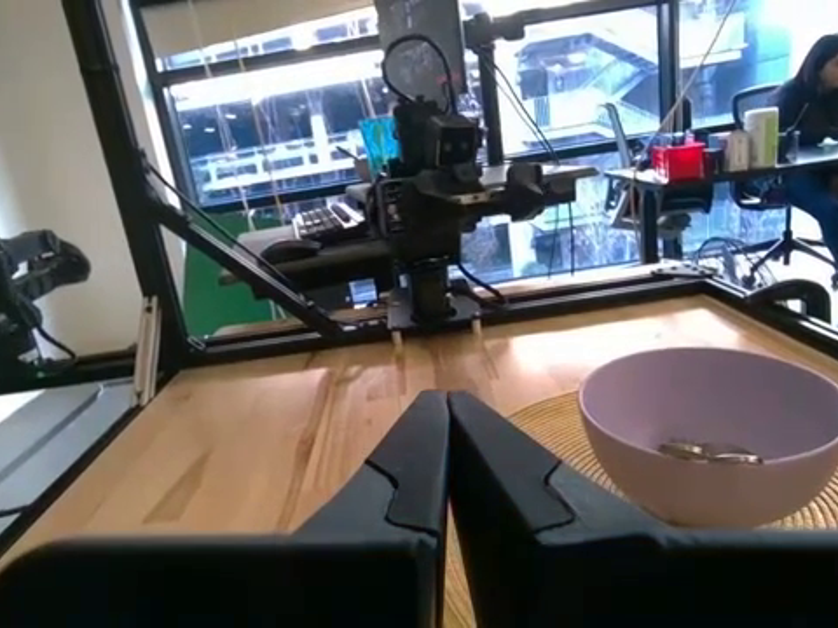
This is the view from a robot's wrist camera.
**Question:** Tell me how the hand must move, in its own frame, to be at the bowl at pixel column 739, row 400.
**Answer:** 222 millimeters to the right / 132 millimeters down / 241 millimeters forward.

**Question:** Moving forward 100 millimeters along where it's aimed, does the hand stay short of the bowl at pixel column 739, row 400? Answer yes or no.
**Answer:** Yes.

